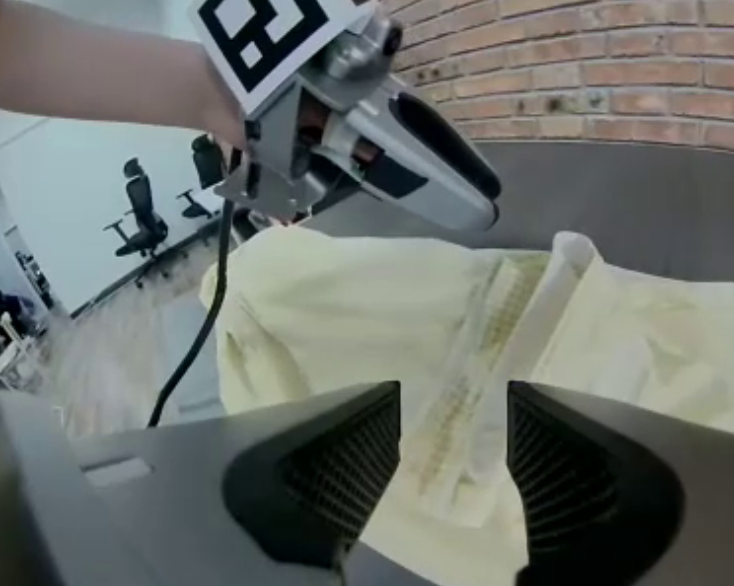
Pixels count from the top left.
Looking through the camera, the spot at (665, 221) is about 21.9 centimetres away.
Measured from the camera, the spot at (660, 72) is 27.3 centimetres away.
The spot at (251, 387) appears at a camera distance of 27.0 centimetres.
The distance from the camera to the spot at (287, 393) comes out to 25.1 centimetres.
